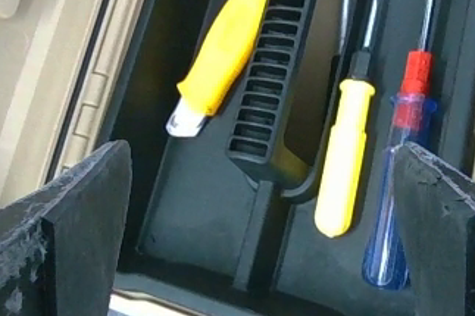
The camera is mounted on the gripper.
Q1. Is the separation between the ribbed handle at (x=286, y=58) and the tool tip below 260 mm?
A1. yes

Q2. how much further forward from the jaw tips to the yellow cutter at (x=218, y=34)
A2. Looks like 171 mm.

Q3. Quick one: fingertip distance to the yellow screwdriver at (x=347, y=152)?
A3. Looks like 159 mm.

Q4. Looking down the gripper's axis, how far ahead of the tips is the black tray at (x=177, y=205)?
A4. 88 mm along the approach axis.

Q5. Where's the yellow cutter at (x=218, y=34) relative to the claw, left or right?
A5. Left, that's it.

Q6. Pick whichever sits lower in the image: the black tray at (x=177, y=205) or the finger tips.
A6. In the image, the black tray at (x=177, y=205) appears lower than the finger tips.

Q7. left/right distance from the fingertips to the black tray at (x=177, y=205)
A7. Probably 52 mm to the left.

